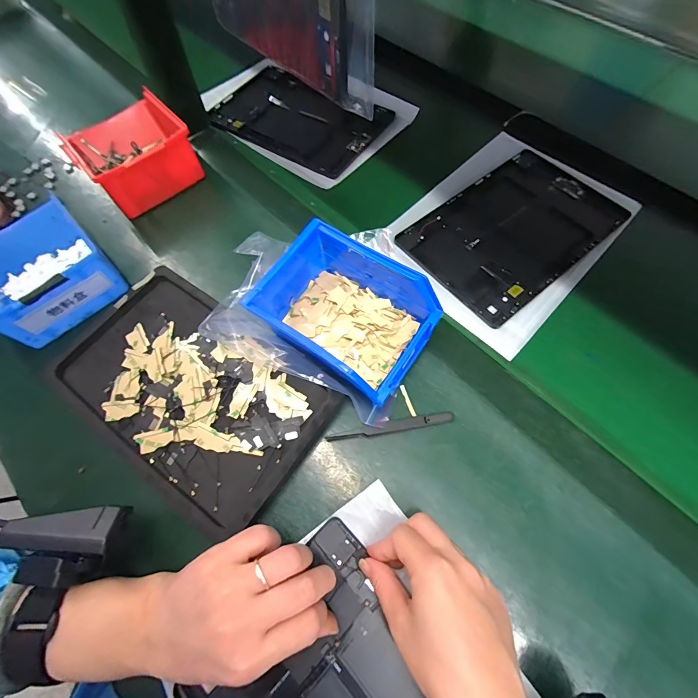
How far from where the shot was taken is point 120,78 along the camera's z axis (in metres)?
0.73

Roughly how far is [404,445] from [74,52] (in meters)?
1.19

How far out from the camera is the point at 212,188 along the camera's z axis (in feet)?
1.54

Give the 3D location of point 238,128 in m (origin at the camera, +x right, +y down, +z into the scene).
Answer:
(-0.173, -0.346, 0.550)

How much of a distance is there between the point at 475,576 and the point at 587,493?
0.447ft

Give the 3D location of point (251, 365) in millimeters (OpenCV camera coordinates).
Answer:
(-92, 16, 331)

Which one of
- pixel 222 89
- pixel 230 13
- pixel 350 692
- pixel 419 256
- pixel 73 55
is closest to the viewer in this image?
pixel 350 692

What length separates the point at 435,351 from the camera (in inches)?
13.53

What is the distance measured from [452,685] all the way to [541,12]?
1016 millimetres

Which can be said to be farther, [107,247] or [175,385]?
[107,247]

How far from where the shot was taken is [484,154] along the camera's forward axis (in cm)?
46.7

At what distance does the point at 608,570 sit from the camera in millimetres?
269

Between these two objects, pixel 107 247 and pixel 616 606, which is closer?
pixel 616 606

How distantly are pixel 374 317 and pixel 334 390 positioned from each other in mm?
81

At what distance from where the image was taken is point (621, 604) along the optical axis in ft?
0.85

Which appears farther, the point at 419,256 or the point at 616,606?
the point at 419,256

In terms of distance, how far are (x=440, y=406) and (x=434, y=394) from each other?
0.01m

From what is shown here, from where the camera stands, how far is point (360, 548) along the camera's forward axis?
275 mm

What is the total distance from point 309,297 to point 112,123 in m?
0.45

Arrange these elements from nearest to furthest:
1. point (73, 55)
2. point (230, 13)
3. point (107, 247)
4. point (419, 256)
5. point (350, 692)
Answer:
point (350, 692), point (230, 13), point (419, 256), point (107, 247), point (73, 55)

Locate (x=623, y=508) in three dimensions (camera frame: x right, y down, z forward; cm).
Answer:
(22.3, 12.9, 28.5)

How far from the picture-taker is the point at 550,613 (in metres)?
0.26

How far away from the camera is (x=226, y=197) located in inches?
18.02
